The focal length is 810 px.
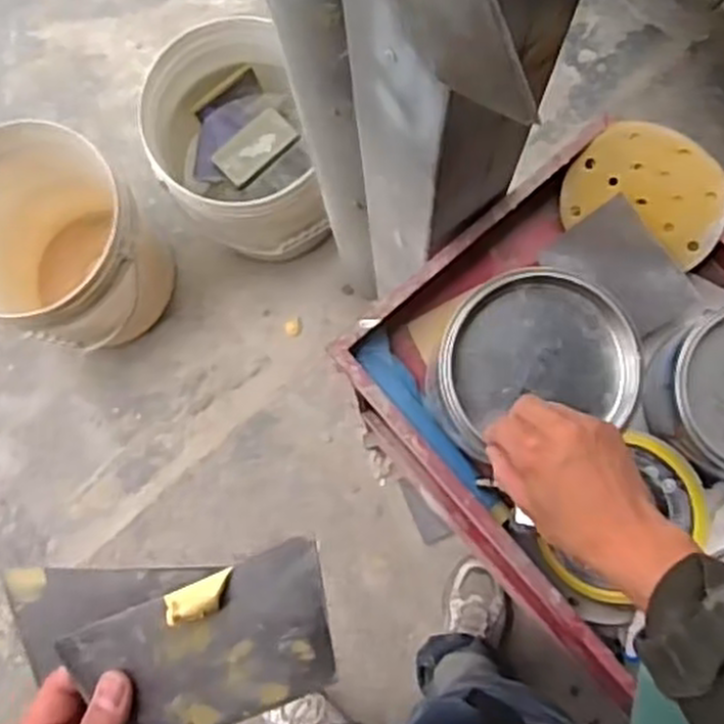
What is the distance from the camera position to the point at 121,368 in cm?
152.1

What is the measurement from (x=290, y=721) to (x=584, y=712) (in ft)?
1.527

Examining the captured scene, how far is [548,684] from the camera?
1344 millimetres

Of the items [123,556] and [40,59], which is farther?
[40,59]

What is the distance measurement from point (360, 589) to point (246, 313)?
1.744 ft

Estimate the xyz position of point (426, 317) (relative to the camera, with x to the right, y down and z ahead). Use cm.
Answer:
(6.3, -4.3, 78.6)

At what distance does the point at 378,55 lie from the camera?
1.626 feet

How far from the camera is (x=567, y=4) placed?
451 millimetres

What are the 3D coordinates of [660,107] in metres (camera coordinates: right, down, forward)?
(0.549, -0.469, 1.486)

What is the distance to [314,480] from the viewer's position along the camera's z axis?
4.727 ft

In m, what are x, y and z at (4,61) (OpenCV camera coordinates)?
(-0.730, -0.613, 1.641)

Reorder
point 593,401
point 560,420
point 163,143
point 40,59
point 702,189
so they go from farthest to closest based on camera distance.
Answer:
point 40,59
point 163,143
point 702,189
point 593,401
point 560,420

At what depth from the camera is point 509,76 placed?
1.049 feet

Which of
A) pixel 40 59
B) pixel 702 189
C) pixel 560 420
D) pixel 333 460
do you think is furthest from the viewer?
pixel 40 59

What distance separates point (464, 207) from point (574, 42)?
969 millimetres

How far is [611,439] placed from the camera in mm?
529

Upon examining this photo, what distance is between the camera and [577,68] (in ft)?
4.896

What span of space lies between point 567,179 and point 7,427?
46.36 inches

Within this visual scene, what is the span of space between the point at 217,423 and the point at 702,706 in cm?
114.0

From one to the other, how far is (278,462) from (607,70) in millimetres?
947

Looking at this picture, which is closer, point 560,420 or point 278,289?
point 560,420

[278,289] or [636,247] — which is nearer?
[636,247]

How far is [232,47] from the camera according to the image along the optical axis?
1.309 meters
